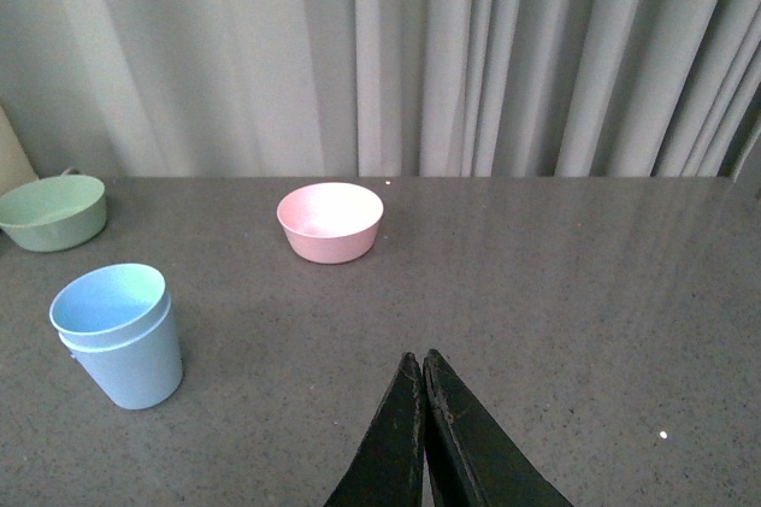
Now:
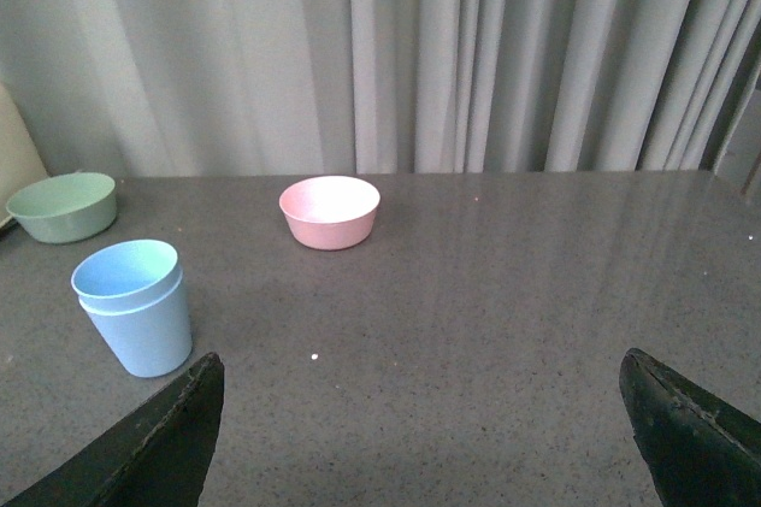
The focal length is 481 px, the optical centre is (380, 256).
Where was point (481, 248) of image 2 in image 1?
[488, 263]
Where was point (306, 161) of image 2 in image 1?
[306, 161]
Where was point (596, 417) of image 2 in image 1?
[611, 462]
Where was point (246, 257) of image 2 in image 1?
[241, 270]
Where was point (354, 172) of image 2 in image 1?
[356, 174]
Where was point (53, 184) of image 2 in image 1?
[40, 189]
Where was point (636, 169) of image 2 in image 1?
[652, 174]
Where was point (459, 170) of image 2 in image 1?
[466, 173]
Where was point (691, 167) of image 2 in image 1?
[710, 174]
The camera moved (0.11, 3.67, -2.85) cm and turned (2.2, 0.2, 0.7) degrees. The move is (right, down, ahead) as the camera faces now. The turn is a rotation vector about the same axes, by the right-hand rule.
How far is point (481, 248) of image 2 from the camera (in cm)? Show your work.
In image 1: (488, 263)
Lens distortion: small
With the camera's turn undone = (488, 263) rotated by (-2.2, -0.2, -0.7) degrees = (487, 280)
Disparity in y = 280 - 248 = 32 px
Pixels from centre = 280 - 256 = 24 px
Depth = (focal length × move down - pixels from centre × move ahead) / disparity = (481 × 3.67 - 24 × (-2.85)) / 32 = (1765.27 - (-68.4)) / 32 = 1833.67 / 32 = 57.3 cm
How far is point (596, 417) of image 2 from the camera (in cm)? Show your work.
In image 1: (611, 462)
Lens distortion: small
With the camera's turn undone = (611, 462) rotated by (-2.2, -0.2, -0.7) degrees = (616, 481)
Disparity in y = 481 - 417 = 64 px
Pixels from centre = 481 - 256 = 225 px
Depth = (focal length × move down - pixels from centre × move ahead) / disparity = (481 × 3.67 - 225 × (-2.85)) / 64 = (1765.27 - (-641.25)) / 64 = 2406.52 / 64 = 37.6 cm
